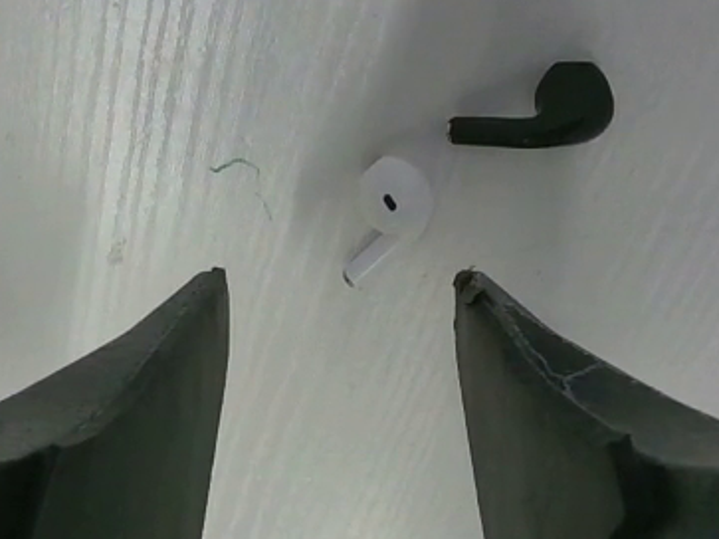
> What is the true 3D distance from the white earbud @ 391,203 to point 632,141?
5.2 centimeters
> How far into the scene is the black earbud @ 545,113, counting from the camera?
15.1 centimeters
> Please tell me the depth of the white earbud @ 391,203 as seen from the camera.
16.7 centimeters
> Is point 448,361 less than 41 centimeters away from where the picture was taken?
yes
